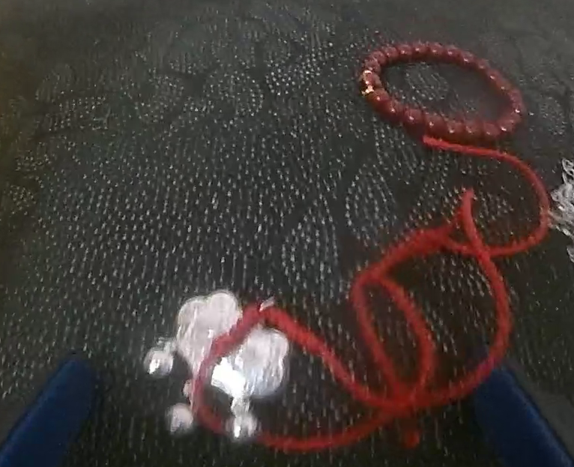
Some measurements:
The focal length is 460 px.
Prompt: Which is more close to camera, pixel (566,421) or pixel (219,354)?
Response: pixel (566,421)

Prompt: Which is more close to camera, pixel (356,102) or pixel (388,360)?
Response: pixel (388,360)

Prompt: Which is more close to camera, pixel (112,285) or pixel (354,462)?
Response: pixel (354,462)

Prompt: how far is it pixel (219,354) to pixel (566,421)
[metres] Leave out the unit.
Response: 0.083

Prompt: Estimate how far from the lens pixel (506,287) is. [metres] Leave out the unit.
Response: 0.125

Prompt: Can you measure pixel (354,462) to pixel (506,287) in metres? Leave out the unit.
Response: 0.067

